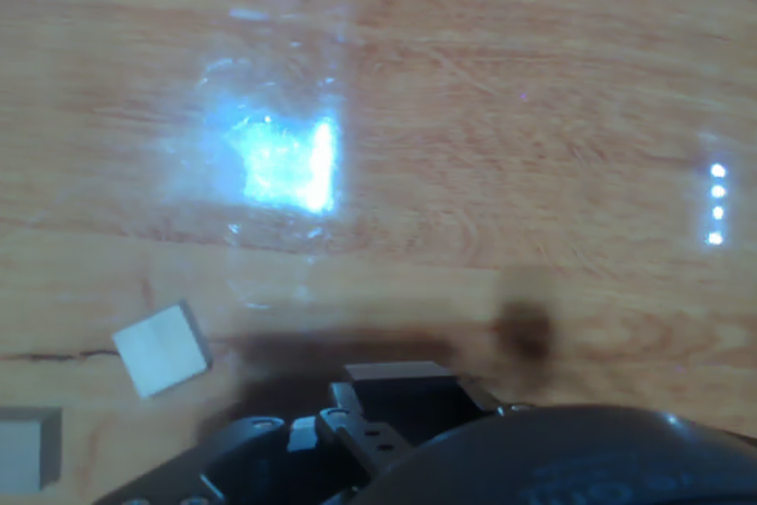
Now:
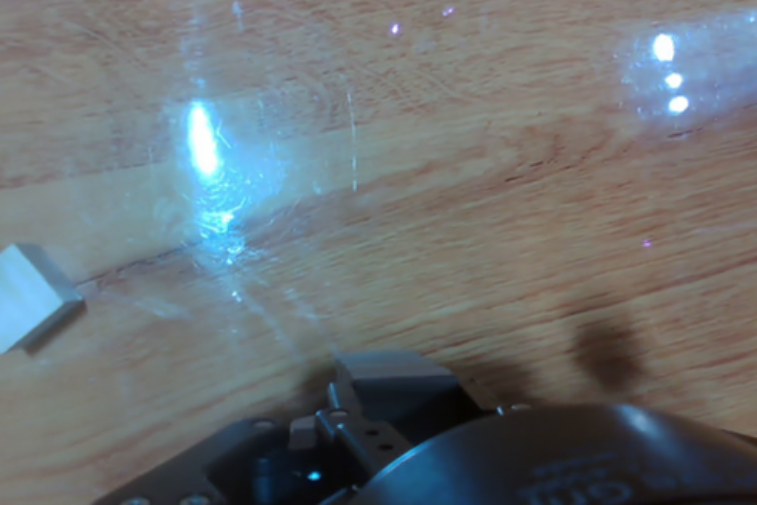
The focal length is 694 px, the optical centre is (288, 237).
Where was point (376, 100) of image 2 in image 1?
[517, 252]
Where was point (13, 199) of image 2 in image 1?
[174, 251]
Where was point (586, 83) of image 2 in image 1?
[708, 288]
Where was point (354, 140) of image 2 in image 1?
[488, 282]
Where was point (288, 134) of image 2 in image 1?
[431, 260]
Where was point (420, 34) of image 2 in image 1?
[574, 203]
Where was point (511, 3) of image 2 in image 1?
[662, 198]
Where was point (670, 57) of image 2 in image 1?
out of view
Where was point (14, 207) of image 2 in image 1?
[173, 258]
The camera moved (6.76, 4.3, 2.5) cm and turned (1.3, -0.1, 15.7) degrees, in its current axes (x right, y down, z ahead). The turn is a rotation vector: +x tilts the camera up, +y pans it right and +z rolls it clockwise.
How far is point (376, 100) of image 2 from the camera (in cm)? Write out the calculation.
In image 1: (517, 252)
Lens distortion: small
Corrected for the turn = (517, 252) rotated by (-1.3, 0.1, -15.7) degrees = (516, 205)
Shift in x = 516 - 376 = 140 px
Pixels from centre = 516 - 288 = 228 px
Depth = (focal length * move right - pixels from centre * move ahead) / shift = (694 * 6.76 - 228 * 2.5) / 140 = (4691.44 - 570) / 140 = 4121.44 / 140 = 29.4 cm
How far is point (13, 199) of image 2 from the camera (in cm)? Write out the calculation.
In image 1: (174, 251)
Lens distortion: small
Corrected for the turn = (174, 251) rotated by (-1.3, 0.1, -15.7) degrees = (185, 297)
Shift in x = 185 - 13 = 172 px
Pixels from centre = 185 - 288 = -103 px
Depth = (focal length * move right - pixels from centre * move ahead) / shift = (694 * 6.76 - (-103) * 2.5) / 172 = (4691.44 - (-257.5)) / 172 = 4948.94 / 172 = 28.8 cm
